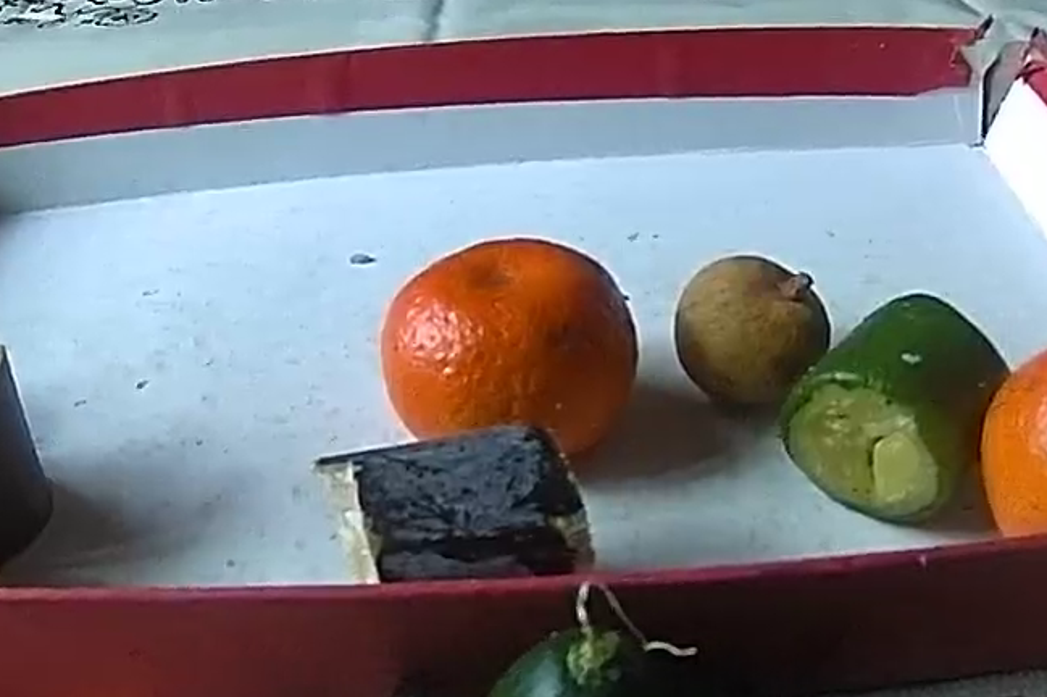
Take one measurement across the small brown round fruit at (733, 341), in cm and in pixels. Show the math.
True span ≈ 2.7 cm
Edge pixels: (696, 385), (794, 273)
Span in the image = √((794 − 696)² + (385 − 273)²) = 149 px
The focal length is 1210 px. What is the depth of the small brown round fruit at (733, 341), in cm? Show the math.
Distance from the camera = focal length × true span / span in the image = 1210 × 2.7 / 149 = 21.9 cm
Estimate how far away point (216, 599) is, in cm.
14.6
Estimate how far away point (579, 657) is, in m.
0.129
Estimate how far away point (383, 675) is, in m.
0.158
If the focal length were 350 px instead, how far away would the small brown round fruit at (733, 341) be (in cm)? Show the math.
Distance from the camera = focal length × true span / span in the image = 350 × 2.7 / 149 = 6.3 cm
